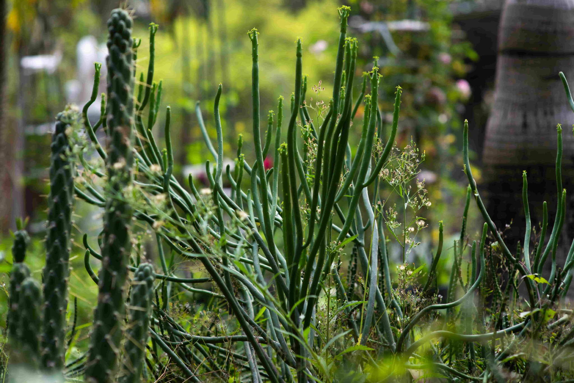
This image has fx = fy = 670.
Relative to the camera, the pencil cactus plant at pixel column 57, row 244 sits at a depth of 47.8 in.
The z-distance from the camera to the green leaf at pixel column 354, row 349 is 51.6 in.
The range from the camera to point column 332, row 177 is 51.2 in.
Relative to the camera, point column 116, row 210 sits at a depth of 45.0 in.
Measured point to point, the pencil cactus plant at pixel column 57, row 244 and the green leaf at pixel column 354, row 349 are 23.4 in apart.
